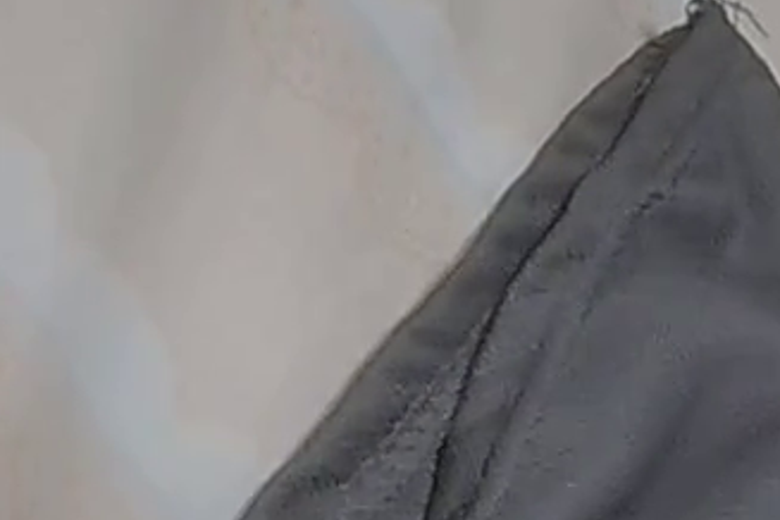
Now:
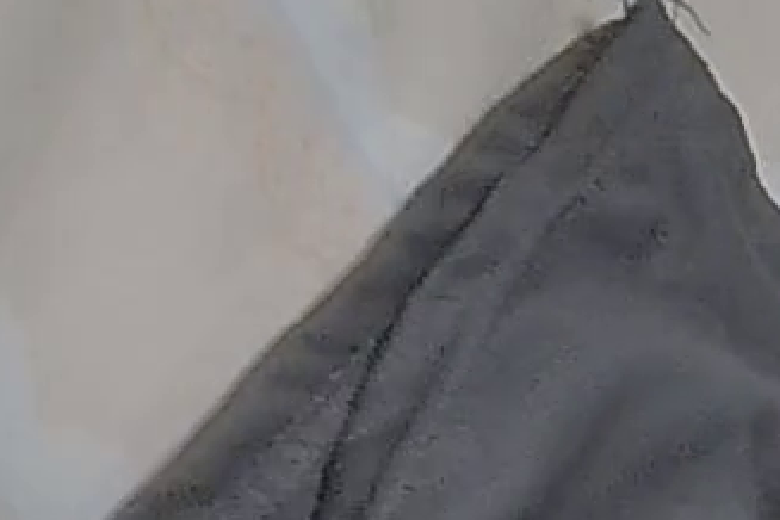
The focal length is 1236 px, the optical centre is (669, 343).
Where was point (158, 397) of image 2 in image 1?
[286, 390]
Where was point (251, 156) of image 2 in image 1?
[357, 166]
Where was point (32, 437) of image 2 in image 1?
[175, 431]
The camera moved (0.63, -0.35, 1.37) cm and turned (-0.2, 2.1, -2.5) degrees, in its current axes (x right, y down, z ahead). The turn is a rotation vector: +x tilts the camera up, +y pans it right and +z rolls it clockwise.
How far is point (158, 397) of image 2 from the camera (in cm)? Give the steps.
Same point in image 1: (286, 390)
Lens distortion: too large to triangulate
Depth ≈ 15.4 cm
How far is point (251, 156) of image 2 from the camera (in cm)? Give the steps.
Same point in image 1: (357, 166)
Lens distortion: too large to triangulate
Depth ≈ 17.1 cm
